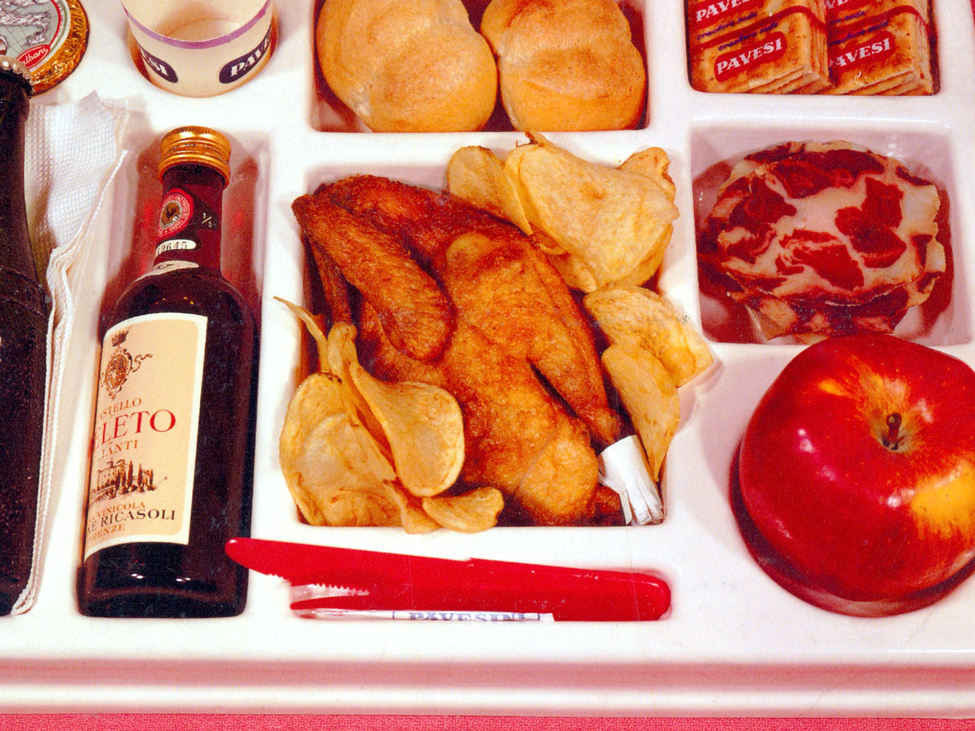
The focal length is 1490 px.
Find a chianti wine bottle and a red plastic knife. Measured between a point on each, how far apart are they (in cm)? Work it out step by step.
Chianti wine bottle: pixel (172, 410), depth ≈ 46.1 cm
Red plastic knife: pixel (452, 581), depth ≈ 46.2 cm
Gap across the image ≈ 10.2 cm
Depth gap = 46.2 - 46.1 = 0.1 cm
Straight-line distance = sqrt(gap across the image^2 + depth gap^2) = sqrt(10.2^2 + 0.1^2) = 10.2 cm
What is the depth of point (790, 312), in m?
0.532
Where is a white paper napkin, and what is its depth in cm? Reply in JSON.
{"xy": [51, 217], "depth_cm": 51.2}
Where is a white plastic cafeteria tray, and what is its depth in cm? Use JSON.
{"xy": [698, 532], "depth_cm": 47.4}
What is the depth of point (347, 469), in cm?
47.3
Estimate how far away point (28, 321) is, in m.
0.483
